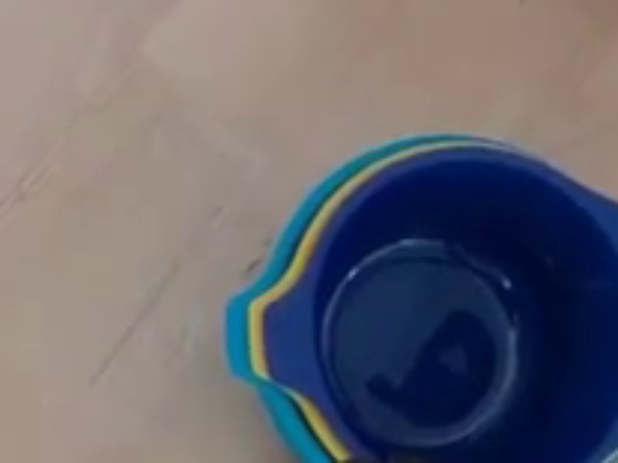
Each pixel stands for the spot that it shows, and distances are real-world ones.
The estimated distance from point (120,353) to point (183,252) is 0.03 m.
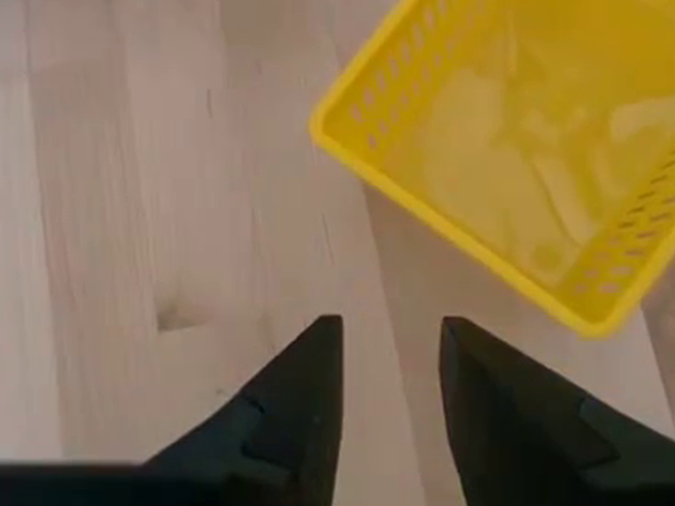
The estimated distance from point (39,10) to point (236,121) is 0.11 m.
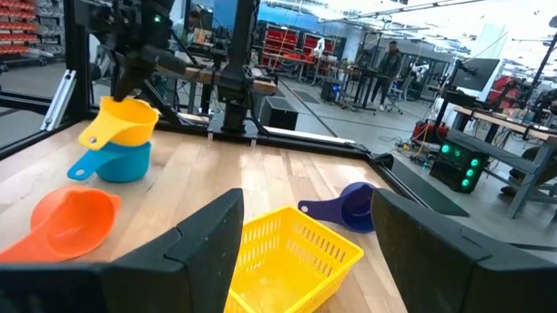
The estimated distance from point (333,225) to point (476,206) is 2.96 m.
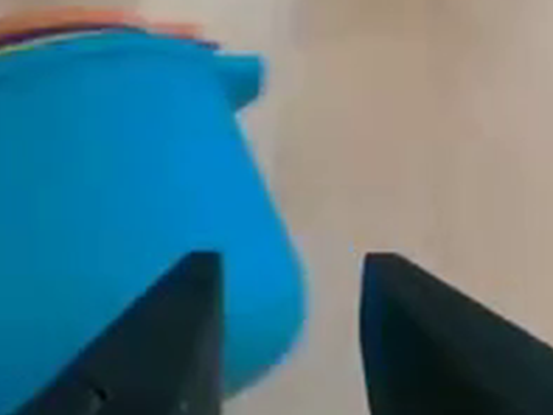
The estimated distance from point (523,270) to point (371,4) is 0.10 m.
